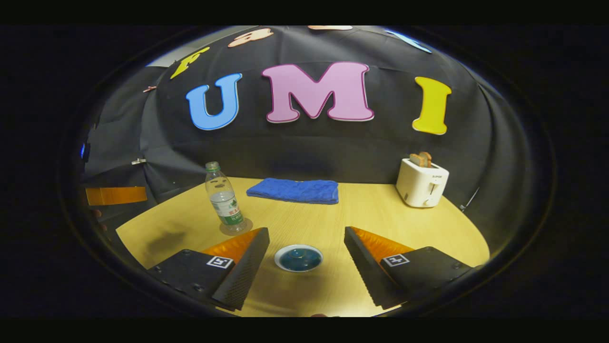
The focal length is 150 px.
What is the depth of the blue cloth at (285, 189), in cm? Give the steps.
Real size ≈ 32.8 cm
Edge pixels: (249, 188), (338, 192)
Size in pixels = √((338 - 249)² + (192 - 188)²) = 89 px
Depth = focal length · real size / size in pixels = 150 · 32.8 / 89 = 55.3 cm
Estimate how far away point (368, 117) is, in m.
0.461
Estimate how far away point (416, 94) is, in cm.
36.3
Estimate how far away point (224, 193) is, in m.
0.293
